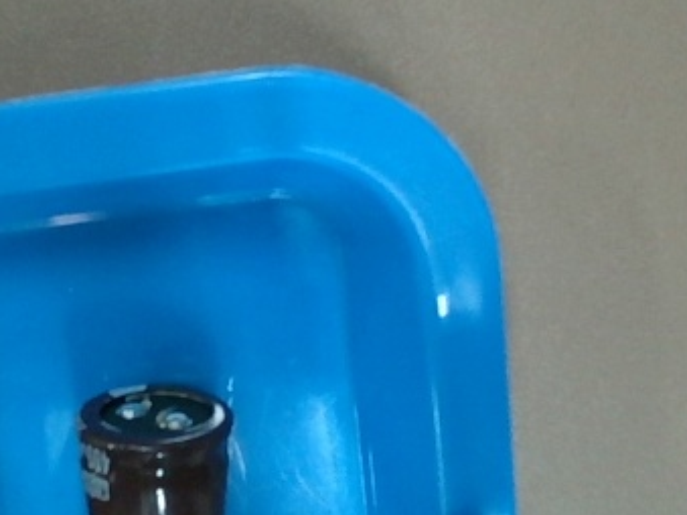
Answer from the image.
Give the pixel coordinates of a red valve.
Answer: not found
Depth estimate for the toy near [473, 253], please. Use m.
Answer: no toy in this image
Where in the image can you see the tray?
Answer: [418, 175]
